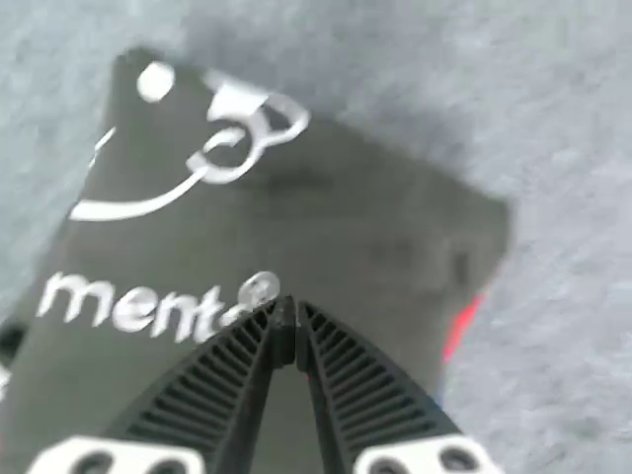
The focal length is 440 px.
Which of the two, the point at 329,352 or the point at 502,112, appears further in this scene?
the point at 502,112

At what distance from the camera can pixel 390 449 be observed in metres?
0.07

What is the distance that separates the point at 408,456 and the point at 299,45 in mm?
209

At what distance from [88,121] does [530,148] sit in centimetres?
22.7

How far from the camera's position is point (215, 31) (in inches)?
8.97

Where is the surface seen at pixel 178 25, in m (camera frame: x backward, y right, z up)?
(-0.227, -0.075, 0.108)

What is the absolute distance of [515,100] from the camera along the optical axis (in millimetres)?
237

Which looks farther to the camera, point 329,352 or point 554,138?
point 554,138

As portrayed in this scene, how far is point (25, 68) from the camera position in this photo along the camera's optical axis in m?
0.22

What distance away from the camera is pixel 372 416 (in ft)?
0.28

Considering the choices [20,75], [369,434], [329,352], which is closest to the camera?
[369,434]

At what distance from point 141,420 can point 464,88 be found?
0.715 ft

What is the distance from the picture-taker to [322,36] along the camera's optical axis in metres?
0.23

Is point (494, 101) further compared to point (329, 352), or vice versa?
point (494, 101)

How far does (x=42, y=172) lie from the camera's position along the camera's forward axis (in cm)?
21.9

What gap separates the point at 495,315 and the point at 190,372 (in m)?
0.18

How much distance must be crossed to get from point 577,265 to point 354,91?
0.489ft

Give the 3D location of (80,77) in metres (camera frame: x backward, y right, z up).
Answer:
(-0.222, -0.122, 0.080)

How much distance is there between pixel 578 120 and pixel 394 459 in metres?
0.23

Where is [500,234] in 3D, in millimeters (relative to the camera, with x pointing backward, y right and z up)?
(-232, 91, 2)

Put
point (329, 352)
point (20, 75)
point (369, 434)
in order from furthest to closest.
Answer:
point (20, 75), point (329, 352), point (369, 434)

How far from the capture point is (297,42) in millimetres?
231

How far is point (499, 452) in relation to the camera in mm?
231
